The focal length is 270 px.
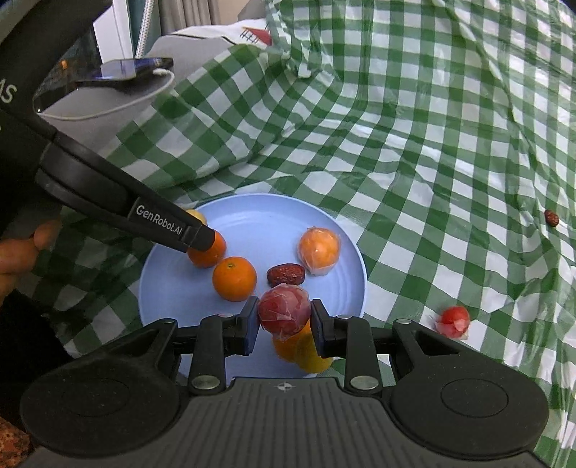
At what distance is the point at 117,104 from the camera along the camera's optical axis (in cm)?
22.2

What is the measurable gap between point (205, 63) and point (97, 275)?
30.0cm

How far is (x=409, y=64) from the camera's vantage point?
1.252 feet

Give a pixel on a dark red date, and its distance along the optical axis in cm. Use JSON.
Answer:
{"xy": [286, 274], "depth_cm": 22.9}

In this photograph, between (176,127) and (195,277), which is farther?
(176,127)

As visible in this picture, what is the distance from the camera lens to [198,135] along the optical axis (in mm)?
284

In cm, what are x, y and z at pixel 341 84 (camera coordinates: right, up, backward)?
(11.1, 31.7, -47.0)

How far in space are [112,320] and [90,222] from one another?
0.312 feet

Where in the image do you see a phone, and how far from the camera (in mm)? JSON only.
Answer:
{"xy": [130, 68], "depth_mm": 241}

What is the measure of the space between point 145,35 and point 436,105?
2.293 feet

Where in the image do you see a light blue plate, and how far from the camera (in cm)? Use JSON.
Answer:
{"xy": [259, 219], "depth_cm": 28.1}

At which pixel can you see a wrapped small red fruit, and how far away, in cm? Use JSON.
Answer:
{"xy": [454, 320], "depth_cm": 18.7}

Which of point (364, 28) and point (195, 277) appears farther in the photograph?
point (364, 28)

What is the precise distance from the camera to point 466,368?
0.175 feet

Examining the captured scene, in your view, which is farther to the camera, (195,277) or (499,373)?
(195,277)

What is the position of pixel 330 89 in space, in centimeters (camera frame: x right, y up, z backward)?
(8.6, 30.2, -47.0)

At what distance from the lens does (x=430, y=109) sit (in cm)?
38.8

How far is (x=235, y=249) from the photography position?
26.1cm

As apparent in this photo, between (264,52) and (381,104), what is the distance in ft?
0.764

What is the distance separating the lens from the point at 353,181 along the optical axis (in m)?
0.329

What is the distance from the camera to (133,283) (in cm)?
23.5
